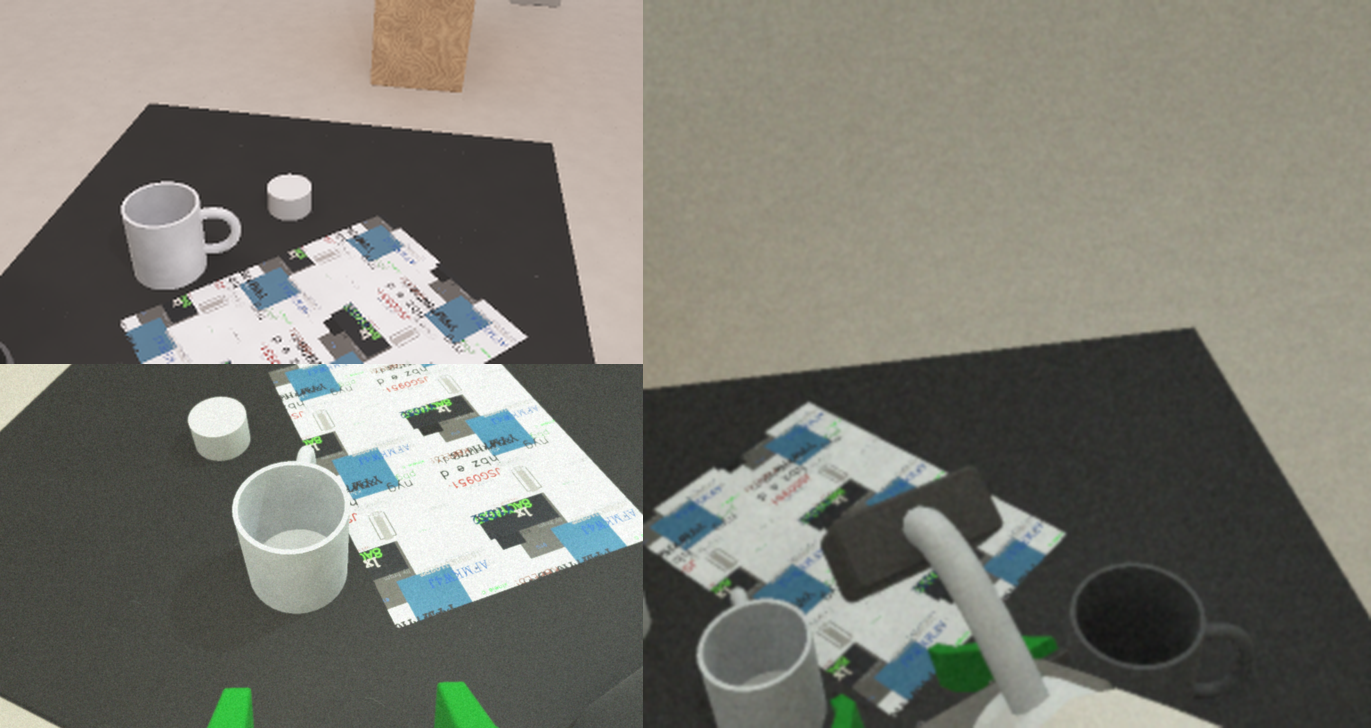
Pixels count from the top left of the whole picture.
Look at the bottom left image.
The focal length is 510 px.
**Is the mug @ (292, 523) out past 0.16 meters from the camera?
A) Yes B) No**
A

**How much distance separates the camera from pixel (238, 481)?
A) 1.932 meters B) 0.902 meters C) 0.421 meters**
C

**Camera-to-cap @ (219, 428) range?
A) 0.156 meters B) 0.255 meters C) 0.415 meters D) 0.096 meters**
C

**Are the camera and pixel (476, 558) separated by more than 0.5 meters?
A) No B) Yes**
A

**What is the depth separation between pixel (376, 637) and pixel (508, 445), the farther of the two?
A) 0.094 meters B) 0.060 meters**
A

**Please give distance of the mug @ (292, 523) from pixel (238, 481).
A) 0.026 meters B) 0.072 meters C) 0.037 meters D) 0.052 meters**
B

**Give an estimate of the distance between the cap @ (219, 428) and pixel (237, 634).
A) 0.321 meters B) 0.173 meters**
B

